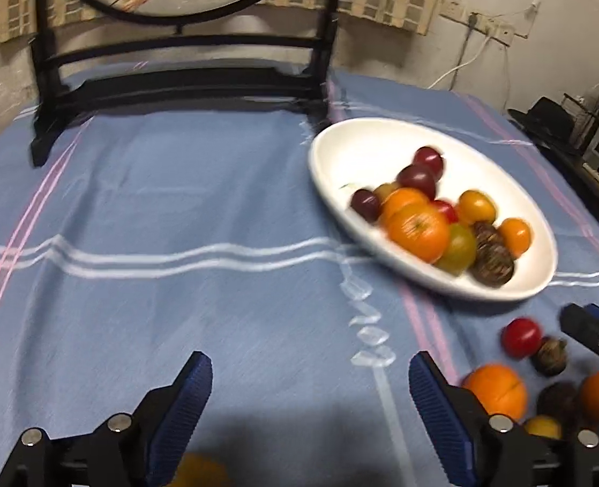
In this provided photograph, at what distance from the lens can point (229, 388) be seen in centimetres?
16.0

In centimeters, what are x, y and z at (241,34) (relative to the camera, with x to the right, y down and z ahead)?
(-6.7, -24.1, 31.8)

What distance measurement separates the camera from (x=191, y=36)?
0.302 m

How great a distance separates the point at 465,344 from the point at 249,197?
0.203 m

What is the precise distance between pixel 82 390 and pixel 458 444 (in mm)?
179

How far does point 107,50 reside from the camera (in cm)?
28.2

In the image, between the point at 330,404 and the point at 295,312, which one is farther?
the point at 295,312

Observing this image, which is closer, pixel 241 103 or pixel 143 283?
pixel 143 283

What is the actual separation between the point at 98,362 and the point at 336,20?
15.34 inches

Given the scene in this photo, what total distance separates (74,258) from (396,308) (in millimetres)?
230

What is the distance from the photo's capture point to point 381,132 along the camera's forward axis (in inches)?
13.90

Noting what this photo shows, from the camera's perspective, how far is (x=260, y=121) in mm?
382

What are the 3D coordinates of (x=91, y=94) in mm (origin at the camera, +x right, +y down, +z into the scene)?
(-253, -187, 313)

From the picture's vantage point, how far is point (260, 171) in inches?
11.80

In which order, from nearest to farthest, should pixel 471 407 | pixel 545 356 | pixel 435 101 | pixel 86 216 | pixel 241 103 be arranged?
pixel 471 407 → pixel 545 356 → pixel 86 216 → pixel 241 103 → pixel 435 101

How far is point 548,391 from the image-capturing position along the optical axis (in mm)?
164

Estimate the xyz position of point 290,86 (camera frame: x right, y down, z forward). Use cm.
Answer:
(-1.2, -19.5, 37.4)

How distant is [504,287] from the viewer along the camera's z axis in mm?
235

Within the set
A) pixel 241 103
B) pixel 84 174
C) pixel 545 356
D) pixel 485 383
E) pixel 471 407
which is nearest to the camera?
pixel 471 407

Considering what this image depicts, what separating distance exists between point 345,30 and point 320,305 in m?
1.021

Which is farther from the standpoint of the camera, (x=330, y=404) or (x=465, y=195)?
(x=465, y=195)

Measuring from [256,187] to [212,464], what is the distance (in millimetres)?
218

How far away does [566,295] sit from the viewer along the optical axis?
0.253 m
